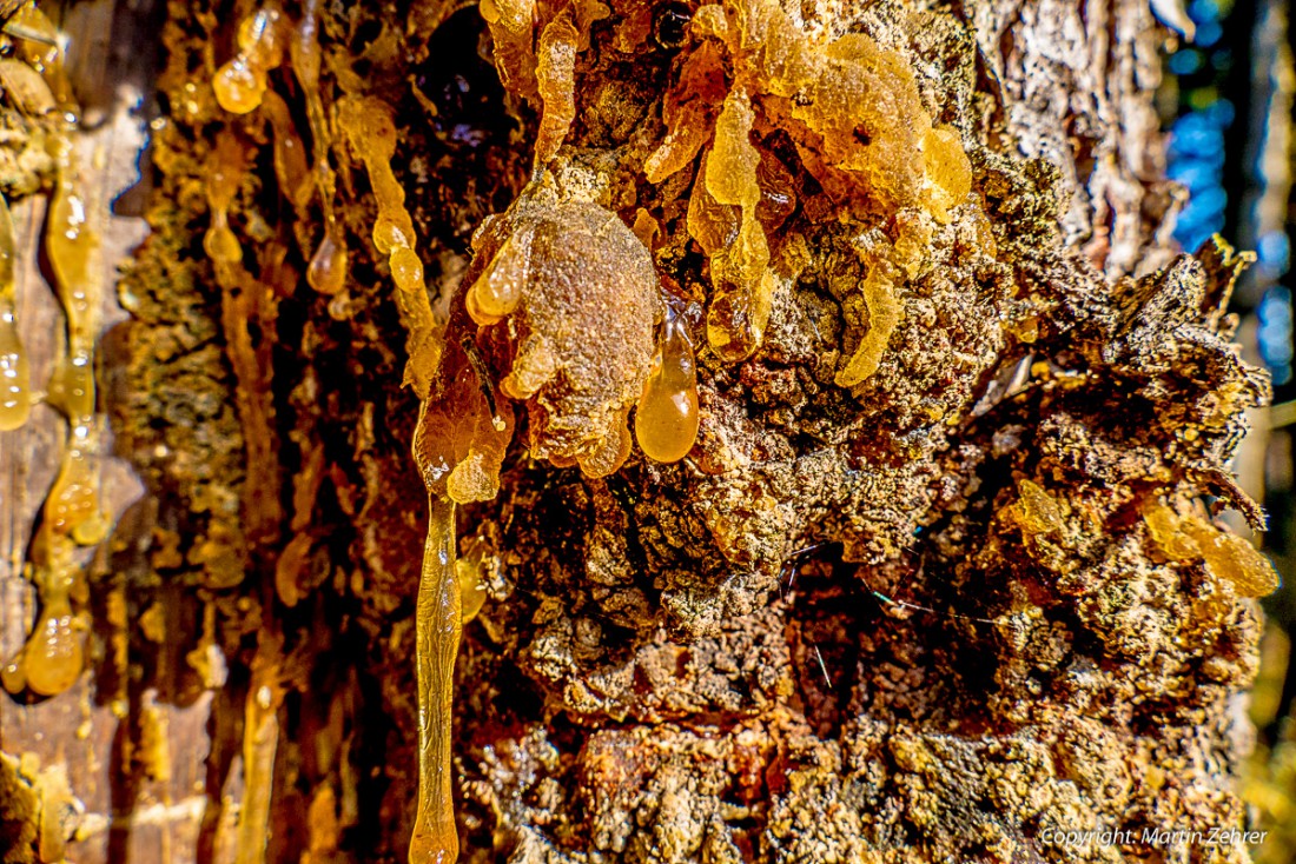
The camera is separated from the crystallized resin lump at pixel 568,321 by 94 millimetres.
From where the picture was taken, the golden tree resin at pixel 669,397 is about 101 millimetres away.
The estimated depth of the point at 590,294 from the camera is 94 millimetres.
Of the point at 872,134 and the point at 1072,677, the one in front from the camera's view is the point at 872,134.
